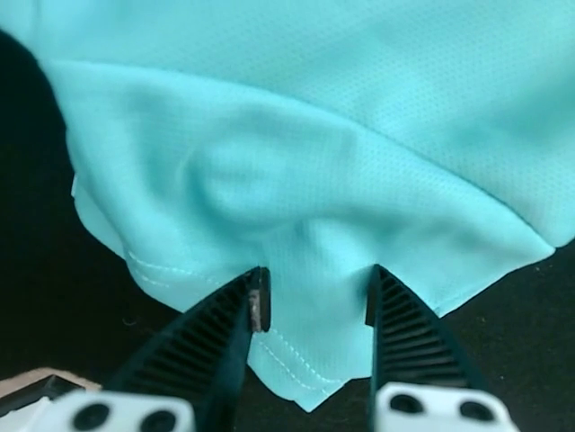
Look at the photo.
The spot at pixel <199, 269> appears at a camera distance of 0.13 metres.
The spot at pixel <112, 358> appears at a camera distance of 0.16 metres.
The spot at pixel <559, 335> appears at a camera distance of 0.15 metres.
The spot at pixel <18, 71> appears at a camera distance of 0.12 metres.
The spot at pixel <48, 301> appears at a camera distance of 0.15 metres.
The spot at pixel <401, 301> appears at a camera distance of 0.11 metres.
